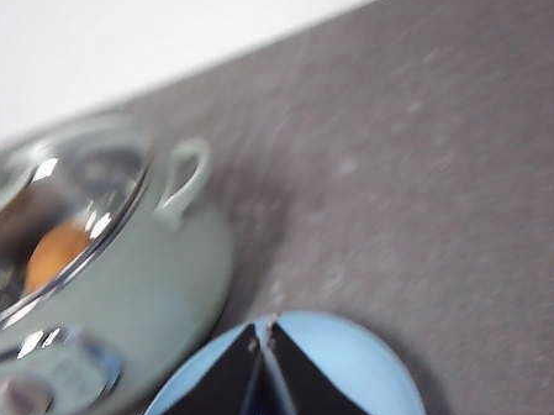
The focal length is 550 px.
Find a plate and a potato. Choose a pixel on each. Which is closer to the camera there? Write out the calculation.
Plate: pixel (370, 368), depth ≈ 34.4 cm
Potato: pixel (57, 252), depth ≈ 43.7 cm
Comparison: 34.4 < 43.7
Closer: plate
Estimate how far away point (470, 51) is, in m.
0.537
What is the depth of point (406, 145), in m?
0.492
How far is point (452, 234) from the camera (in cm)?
39.9
